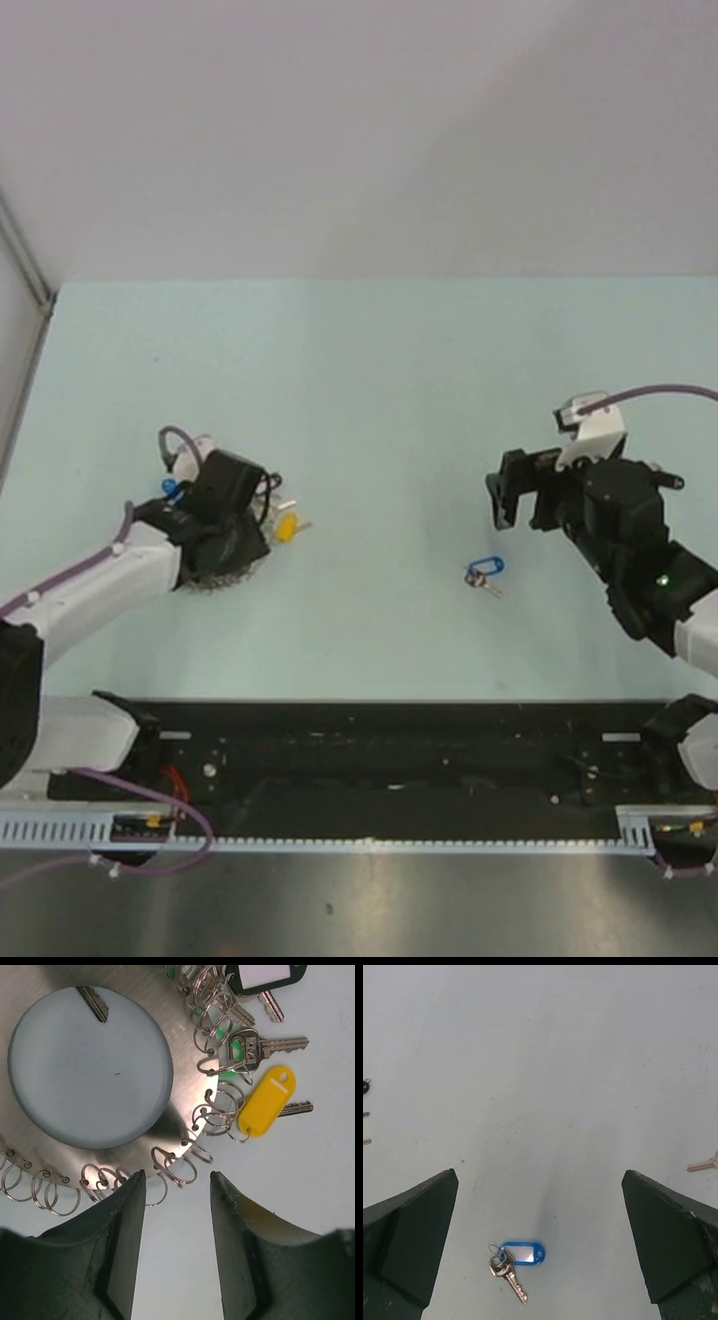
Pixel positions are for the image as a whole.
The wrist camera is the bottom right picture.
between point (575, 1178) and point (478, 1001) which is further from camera point (478, 1001)
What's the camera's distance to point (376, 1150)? 14.3in
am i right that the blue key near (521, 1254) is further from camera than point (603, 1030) no
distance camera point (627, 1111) 13.3in
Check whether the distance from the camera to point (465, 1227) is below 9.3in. no
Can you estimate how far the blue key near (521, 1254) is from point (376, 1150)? 8.9in
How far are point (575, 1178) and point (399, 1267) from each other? 9.4in
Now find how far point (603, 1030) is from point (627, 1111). 4.9in
